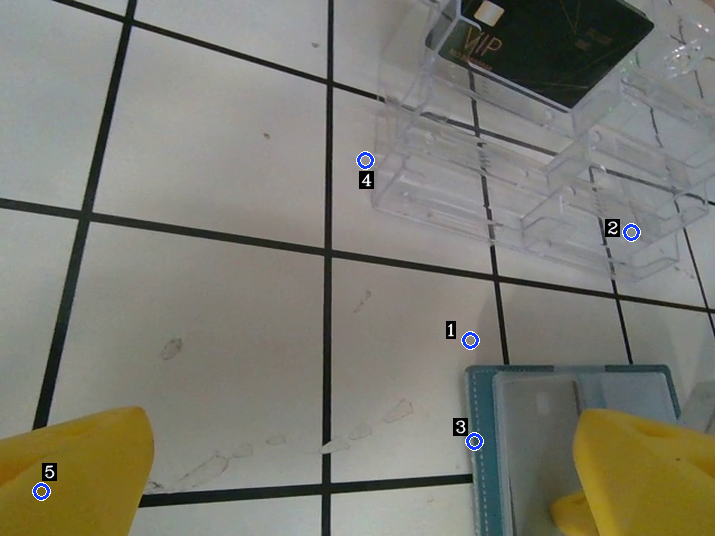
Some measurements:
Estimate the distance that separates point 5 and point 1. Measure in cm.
approximately 19 cm

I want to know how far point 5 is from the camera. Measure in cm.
approximately 6 cm

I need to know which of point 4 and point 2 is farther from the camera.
point 2

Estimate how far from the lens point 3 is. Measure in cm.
approximately 20 cm

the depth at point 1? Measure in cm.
approximately 22 cm

